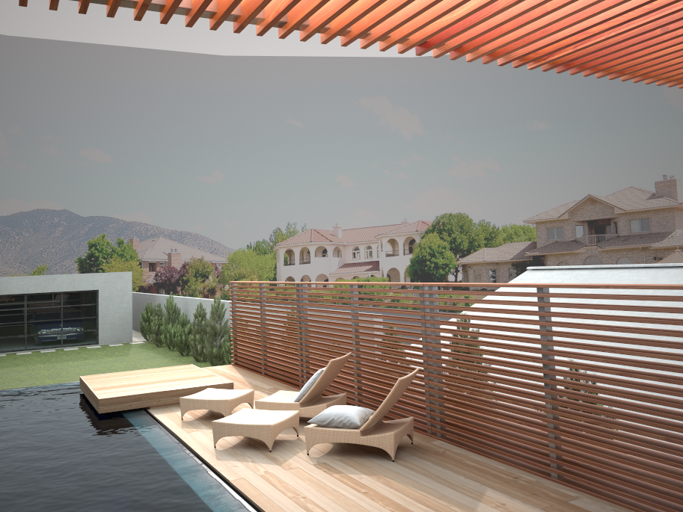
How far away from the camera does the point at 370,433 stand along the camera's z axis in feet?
23.6

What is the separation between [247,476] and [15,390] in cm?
749

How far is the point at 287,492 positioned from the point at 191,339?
1396 centimetres

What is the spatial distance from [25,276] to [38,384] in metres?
9.53

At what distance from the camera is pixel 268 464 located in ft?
22.9

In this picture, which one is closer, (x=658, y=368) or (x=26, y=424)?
(x=658, y=368)

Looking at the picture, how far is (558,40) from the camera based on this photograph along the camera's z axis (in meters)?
3.28

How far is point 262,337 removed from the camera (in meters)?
12.5

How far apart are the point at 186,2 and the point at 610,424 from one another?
15.2 ft

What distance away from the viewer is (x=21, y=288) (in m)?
24.8

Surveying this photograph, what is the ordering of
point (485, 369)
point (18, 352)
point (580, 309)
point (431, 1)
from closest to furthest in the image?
point (431, 1), point (485, 369), point (580, 309), point (18, 352)

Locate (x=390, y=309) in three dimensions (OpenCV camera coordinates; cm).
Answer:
(63, 68, 856)

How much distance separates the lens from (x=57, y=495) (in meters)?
6.30

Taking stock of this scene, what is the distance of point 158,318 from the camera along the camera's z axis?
947 inches

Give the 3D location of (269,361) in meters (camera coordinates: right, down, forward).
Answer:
(-1.33, 1.93, 12.43)

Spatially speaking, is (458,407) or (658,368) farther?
(458,407)

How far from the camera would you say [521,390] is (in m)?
6.58

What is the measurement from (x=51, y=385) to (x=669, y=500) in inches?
428

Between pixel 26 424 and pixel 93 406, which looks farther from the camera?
pixel 93 406

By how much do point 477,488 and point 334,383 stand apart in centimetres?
412

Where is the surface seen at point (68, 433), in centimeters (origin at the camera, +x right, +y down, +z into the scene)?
(-350, 227, 870)

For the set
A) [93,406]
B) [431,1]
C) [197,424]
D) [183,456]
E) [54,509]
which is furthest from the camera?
[93,406]

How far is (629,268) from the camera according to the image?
15555 mm
